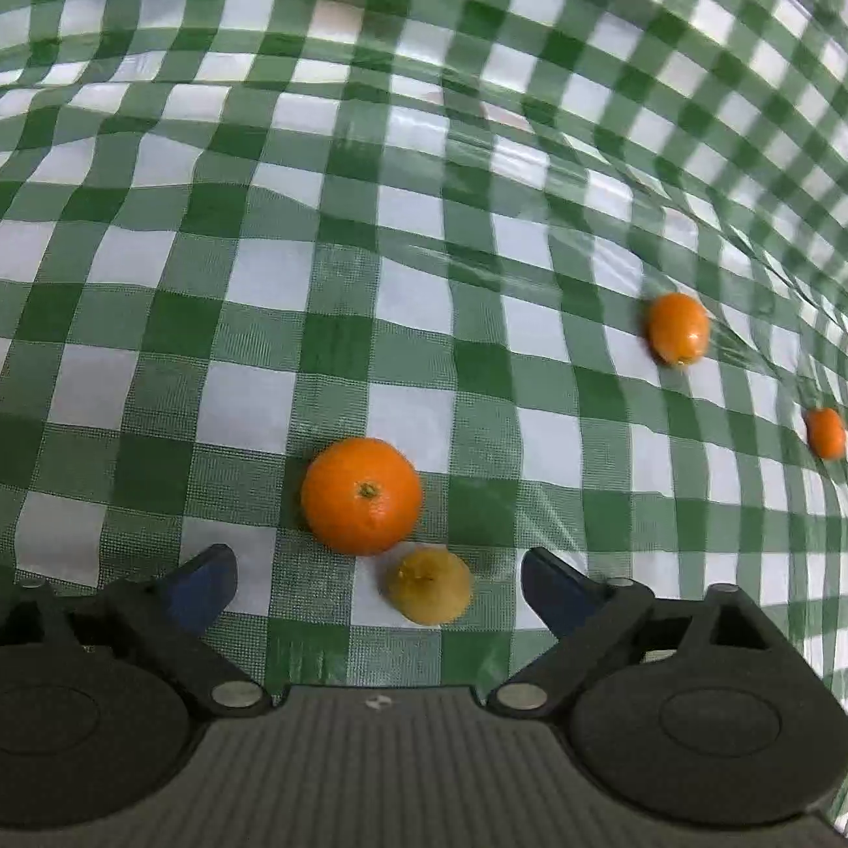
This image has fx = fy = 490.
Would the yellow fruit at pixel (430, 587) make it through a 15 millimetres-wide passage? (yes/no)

No.

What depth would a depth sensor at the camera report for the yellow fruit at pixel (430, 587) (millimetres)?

148 millimetres.

